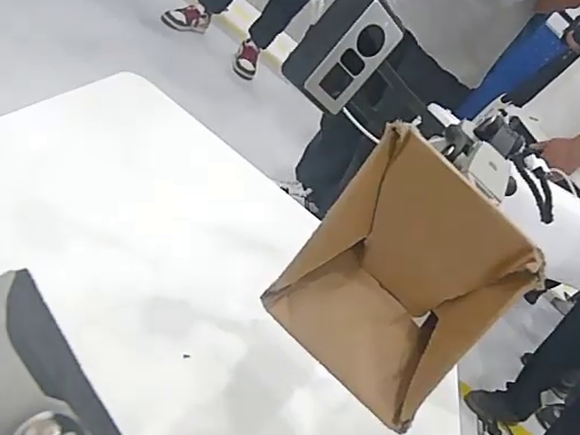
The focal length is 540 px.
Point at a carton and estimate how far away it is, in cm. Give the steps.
Pixel: (395, 277)
Endpoints: (321, 363), (477, 190)
Size in pixels = √((477 − 321)² + (363 − 190)²) = 233 px
Real size ≈ 8.7 cm
Depth = focal length × real size ÷ size in pixels = 540 × 8.7 ÷ 233 = 20.2 cm
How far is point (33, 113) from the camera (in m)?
0.513
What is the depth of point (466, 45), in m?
1.394
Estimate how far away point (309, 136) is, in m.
2.521
